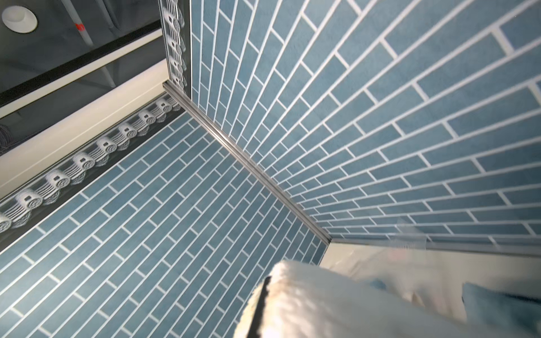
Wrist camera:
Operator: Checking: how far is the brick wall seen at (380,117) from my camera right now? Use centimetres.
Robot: 37.4 centimetres.
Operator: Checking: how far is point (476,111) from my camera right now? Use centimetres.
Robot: 28.2 centimetres.
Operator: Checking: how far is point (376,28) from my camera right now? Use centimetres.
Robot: 28.7 centimetres.
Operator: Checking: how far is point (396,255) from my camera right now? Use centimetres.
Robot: 57.2 centimetres.
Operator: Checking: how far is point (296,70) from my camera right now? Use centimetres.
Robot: 41.1 centimetres.
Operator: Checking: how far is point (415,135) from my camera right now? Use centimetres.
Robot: 36.0 centimetres.
